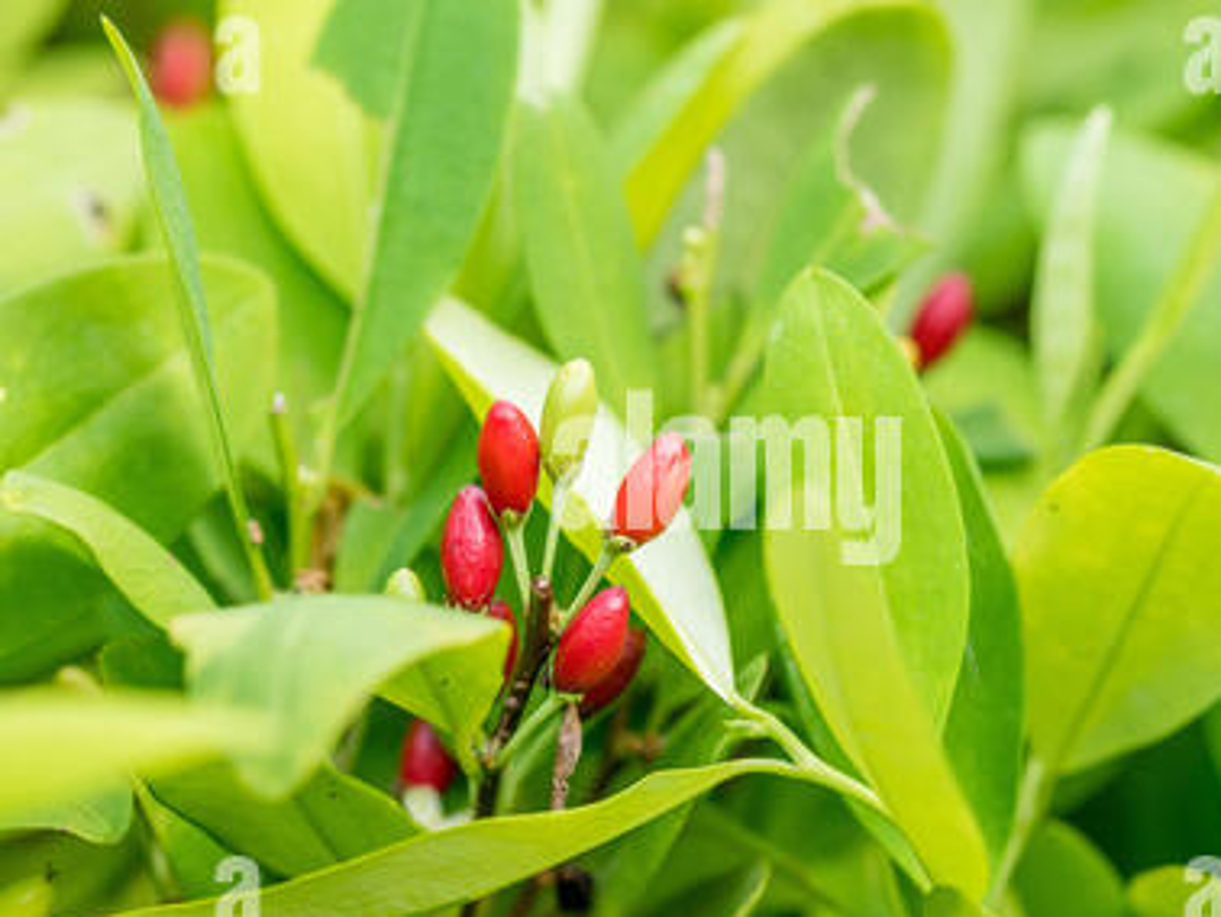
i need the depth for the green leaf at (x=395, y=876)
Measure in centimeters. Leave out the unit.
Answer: 17.4
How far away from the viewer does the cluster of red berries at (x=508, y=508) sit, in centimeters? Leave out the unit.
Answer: 18.1
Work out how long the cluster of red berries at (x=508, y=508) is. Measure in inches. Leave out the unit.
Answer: 1.4
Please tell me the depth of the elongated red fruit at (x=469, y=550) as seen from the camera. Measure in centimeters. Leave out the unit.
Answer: 18.1
